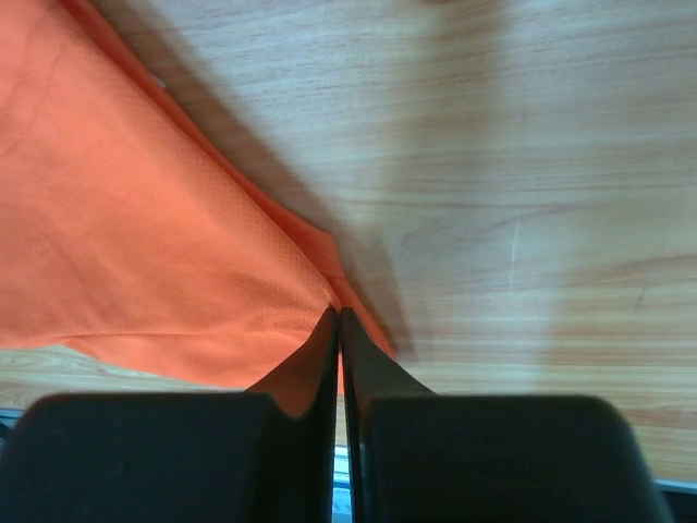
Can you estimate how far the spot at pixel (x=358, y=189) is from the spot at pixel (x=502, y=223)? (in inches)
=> 1.8
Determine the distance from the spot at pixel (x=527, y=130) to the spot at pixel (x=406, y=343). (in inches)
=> 4.1
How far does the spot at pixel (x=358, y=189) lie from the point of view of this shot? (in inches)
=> 5.2
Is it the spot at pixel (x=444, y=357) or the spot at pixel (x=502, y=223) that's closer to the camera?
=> spot at pixel (x=502, y=223)
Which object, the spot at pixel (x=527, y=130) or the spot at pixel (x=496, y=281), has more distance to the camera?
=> spot at pixel (x=496, y=281)
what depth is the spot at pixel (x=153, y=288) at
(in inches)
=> 6.8
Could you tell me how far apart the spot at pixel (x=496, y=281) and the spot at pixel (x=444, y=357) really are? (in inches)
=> 2.1
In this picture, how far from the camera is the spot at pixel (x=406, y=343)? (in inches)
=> 7.3
